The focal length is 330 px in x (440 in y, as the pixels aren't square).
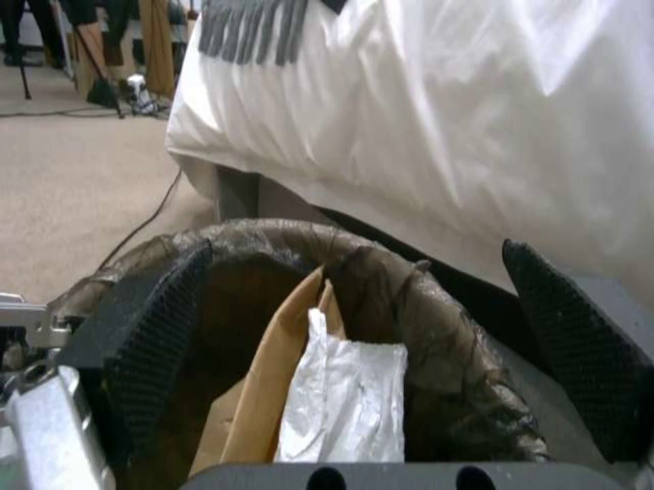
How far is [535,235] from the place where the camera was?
0.284m

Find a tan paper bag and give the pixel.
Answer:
(273, 395)
